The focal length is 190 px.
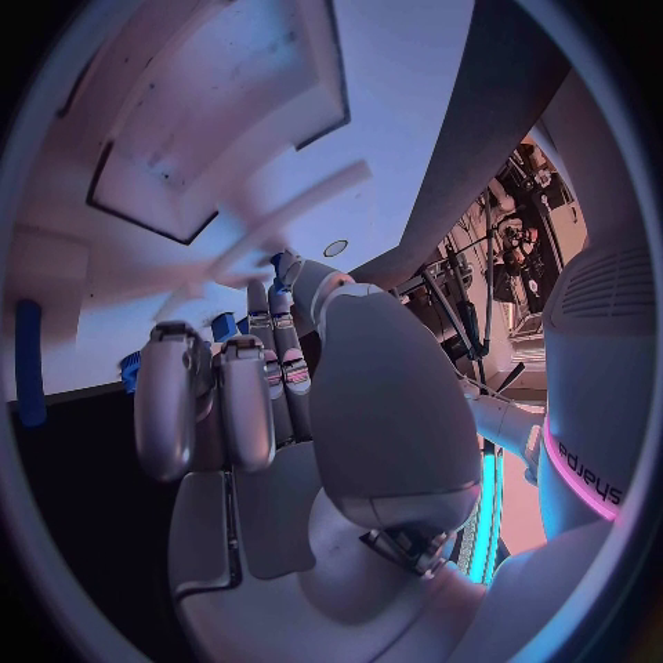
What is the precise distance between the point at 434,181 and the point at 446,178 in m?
0.017

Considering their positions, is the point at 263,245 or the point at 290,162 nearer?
the point at 290,162

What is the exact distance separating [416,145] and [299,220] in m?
0.081

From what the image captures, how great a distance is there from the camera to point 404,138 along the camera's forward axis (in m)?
0.076

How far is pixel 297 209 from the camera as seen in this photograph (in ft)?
0.307

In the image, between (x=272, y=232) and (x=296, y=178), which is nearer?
(x=296, y=178)

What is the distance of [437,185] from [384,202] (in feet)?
0.211

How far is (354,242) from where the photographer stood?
16.8 centimetres

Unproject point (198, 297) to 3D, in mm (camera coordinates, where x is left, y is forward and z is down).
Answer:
(96, 118, -20)

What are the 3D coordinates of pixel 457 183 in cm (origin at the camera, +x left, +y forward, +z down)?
(-13.5, 14.0, -12.2)

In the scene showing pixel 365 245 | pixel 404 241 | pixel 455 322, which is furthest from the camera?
pixel 455 322

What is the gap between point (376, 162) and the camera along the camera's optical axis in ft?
0.286

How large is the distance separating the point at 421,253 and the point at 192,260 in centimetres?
39.0

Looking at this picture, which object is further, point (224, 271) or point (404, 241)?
point (404, 241)

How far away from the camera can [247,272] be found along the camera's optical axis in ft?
0.407

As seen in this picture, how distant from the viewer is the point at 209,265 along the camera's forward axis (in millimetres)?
100

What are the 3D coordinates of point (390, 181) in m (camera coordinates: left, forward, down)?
(-0.043, 0.107, -0.082)

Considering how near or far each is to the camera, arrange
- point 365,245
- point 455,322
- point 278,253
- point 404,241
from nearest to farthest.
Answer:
point 278,253 < point 365,245 < point 404,241 < point 455,322

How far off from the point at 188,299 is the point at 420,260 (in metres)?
0.454

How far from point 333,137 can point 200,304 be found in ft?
0.431

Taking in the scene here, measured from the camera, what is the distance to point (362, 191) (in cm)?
10.3

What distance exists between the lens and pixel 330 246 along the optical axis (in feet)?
0.492

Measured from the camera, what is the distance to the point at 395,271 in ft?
1.297
